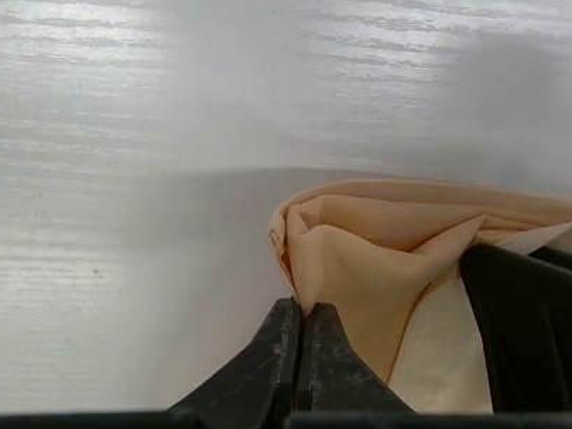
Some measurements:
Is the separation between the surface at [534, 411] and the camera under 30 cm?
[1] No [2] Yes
[2] Yes
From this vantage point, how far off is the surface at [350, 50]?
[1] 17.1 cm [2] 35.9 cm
[1] 17.1 cm
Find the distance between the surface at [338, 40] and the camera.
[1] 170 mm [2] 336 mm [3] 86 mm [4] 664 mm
[1] 170 mm
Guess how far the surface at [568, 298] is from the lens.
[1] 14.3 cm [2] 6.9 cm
[1] 14.3 cm
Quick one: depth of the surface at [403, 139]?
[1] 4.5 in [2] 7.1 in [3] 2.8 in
[2] 7.1 in
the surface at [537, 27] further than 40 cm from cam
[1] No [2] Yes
[1] No
